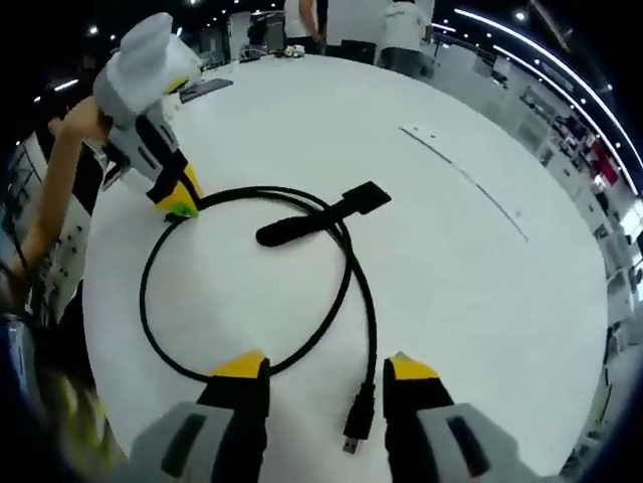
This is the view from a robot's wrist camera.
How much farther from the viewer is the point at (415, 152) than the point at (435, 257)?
8.8 cm more distance.
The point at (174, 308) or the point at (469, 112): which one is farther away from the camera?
Probably the point at (469, 112).
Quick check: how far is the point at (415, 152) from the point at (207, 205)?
Close to 28.8 cm.
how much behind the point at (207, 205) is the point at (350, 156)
Looks like 4.6 cm.
